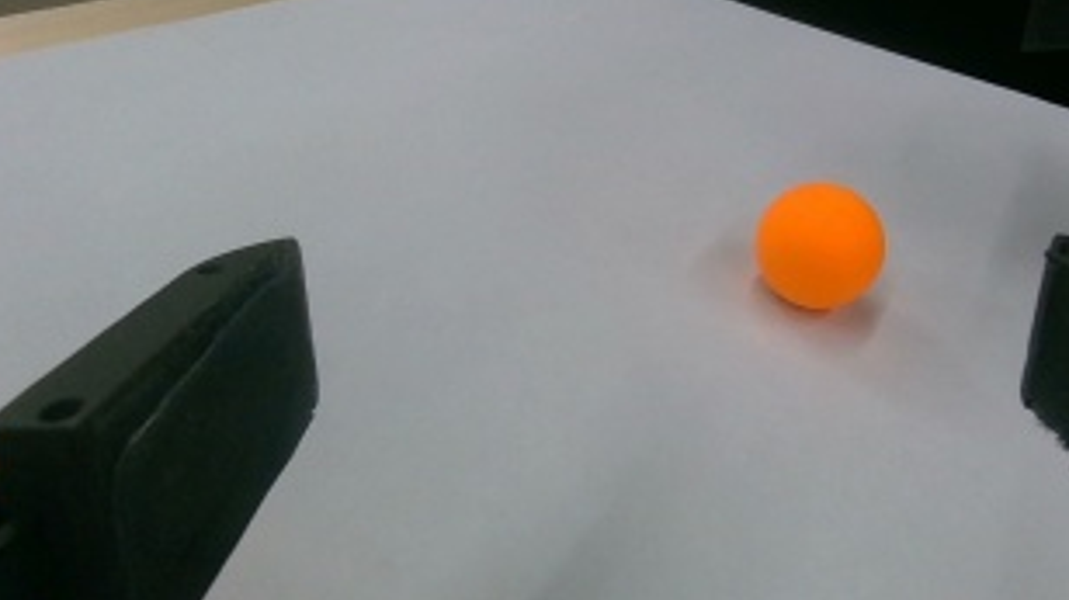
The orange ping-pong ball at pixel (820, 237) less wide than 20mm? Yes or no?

no

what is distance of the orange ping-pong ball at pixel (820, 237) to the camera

About 0.23m.

